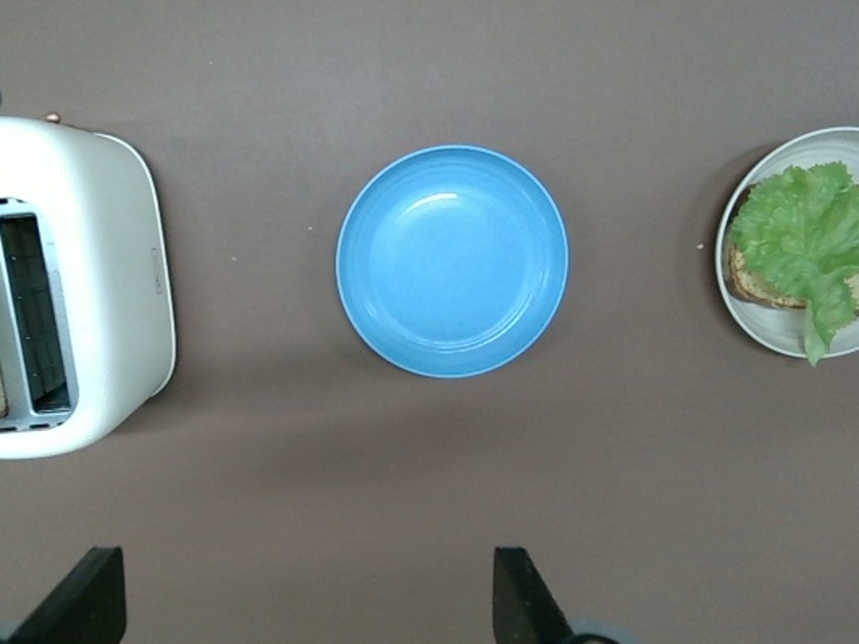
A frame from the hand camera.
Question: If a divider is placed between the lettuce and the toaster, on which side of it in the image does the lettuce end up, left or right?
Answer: right

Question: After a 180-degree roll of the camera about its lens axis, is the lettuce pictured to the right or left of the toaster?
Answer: left

